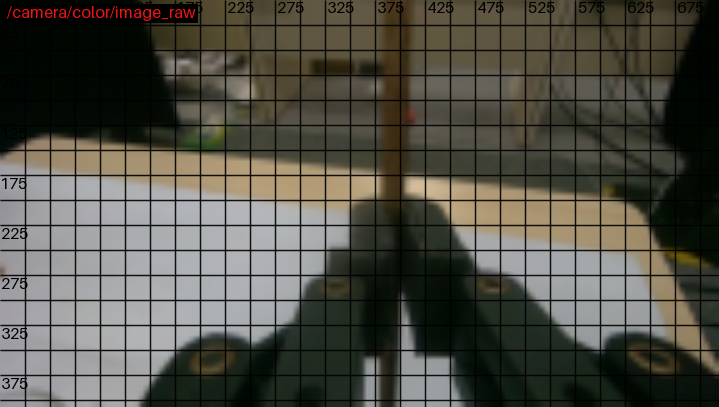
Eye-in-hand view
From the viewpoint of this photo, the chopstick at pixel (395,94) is 0.3 feet away.
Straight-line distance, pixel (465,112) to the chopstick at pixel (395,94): 6.3 feet.
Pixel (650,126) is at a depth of 5.6 feet.
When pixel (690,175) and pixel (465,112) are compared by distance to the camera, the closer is pixel (690,175).
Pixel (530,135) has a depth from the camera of 5.2 feet.
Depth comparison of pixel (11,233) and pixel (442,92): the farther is pixel (442,92).
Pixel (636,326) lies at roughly 0.9 feet from the camera.
